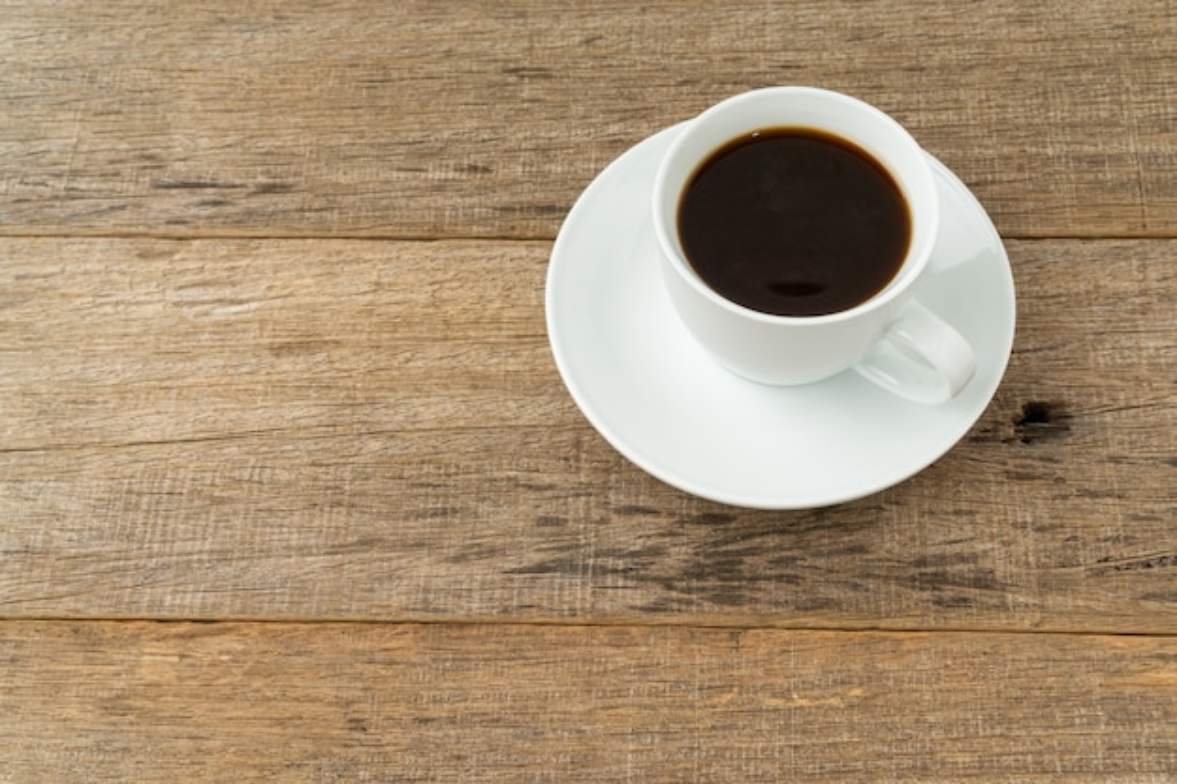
Operator: Where along the depth axis is the cup rim at pixel (826, 318), counting from the camera?
Robot: 0.542 m.
Operator: Estimate depth: the white saucer at pixel (732, 408).
Robot: 0.585 m.
Operator: the depth at pixel (294, 435)?
Robot: 0.623 m.
Operator: Say the depth of the white coffee cup at pixel (837, 335).
Robot: 0.550 m.
Operator: How far into the scene is the cup handle at pixel (920, 358), counting from the camera?
Robot: 0.574 m.
